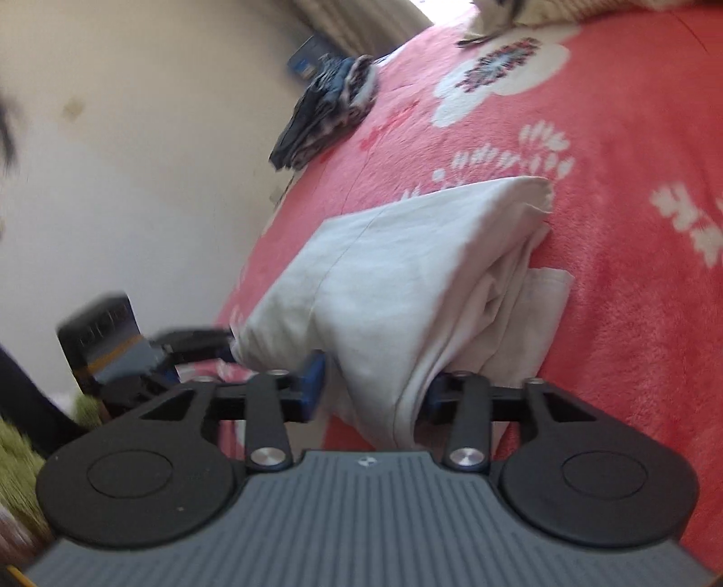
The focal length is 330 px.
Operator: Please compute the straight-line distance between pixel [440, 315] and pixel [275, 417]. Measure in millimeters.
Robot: 65 mm.
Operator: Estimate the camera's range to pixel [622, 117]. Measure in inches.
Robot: 6.7 in.
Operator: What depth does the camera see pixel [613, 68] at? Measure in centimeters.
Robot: 19.5 cm.
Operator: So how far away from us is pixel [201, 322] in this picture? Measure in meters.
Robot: 1.260 m.
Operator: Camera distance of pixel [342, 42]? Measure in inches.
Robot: 59.3 in.
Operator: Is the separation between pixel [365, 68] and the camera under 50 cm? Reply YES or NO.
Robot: NO.
